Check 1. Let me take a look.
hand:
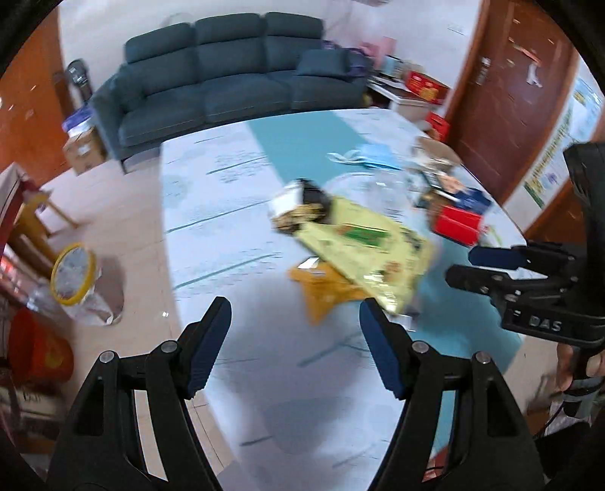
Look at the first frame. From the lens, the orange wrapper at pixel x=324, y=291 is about 10.1 inches away.
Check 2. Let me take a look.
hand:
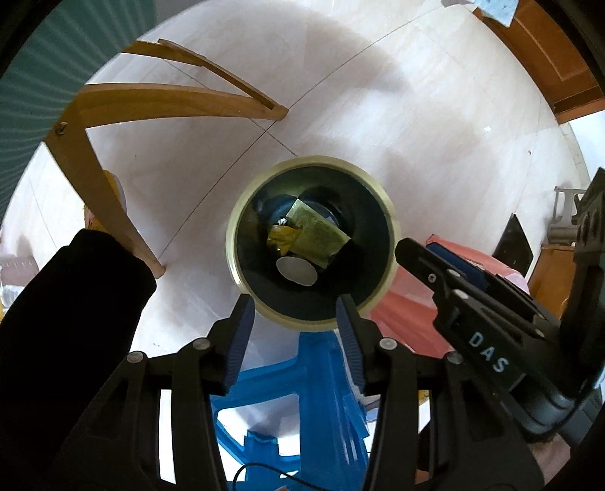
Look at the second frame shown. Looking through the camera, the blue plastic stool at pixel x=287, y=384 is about 16.6 inches away.
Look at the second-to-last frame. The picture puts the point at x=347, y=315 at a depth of 10.5 inches.
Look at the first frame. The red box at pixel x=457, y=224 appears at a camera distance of 12.9 inches.
